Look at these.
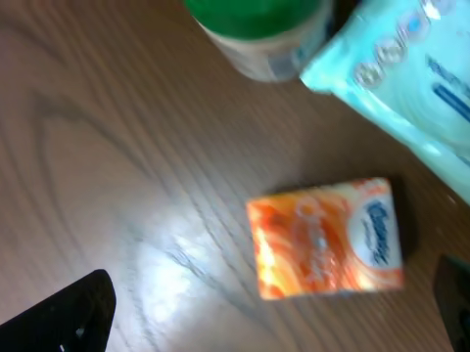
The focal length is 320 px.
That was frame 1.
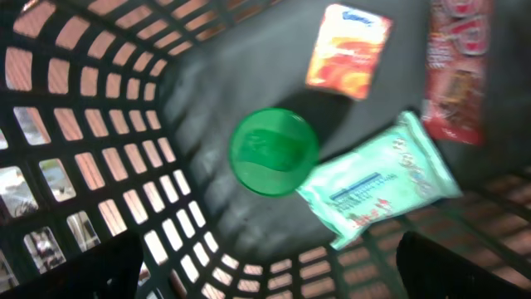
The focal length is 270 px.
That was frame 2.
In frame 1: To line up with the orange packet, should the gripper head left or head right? right
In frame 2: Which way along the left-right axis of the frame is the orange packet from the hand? right
